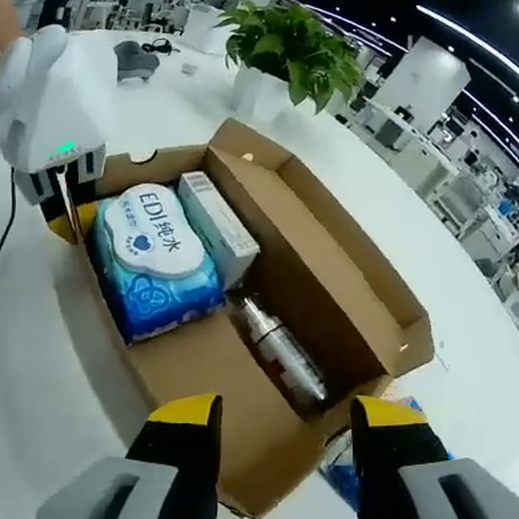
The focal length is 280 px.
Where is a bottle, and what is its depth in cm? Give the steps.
Position in the image: (285, 359)
Endpoints: (241, 300), (318, 406)
Span in the image = sqrt((318 - 241)**2 + (406 - 300)**2) = 131 px
Physical span ~ 12.0 cm
Depth = focal length * physical span / span in the image = 280 * 12.0 / 131 = 25.6 cm
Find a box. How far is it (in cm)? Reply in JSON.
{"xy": [320, 274], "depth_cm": 23.1}
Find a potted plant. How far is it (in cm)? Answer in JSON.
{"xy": [285, 51], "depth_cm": 44.3}
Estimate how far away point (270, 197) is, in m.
0.286
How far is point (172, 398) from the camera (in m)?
0.196
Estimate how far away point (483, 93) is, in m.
3.576
